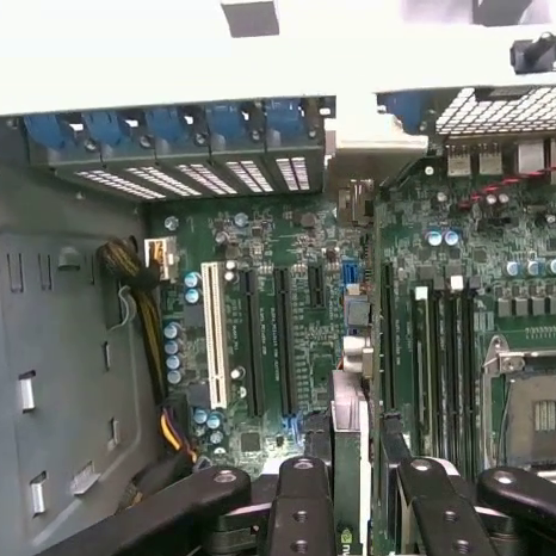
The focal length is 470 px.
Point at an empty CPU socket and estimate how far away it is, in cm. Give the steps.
Pixel: (542, 413)
Edges: (544, 463), (547, 372)
Apparent size = sqrt((547 - 544)^2 + (463 - 372)^2) = 91 px
Actual size ≈ 5.6 cm
Distance from the camera = focal length * actual size / apparent size = 470 * 5.6 / 91 = 28.9 cm
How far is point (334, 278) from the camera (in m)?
0.283
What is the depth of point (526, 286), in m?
0.283
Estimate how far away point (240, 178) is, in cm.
22.2
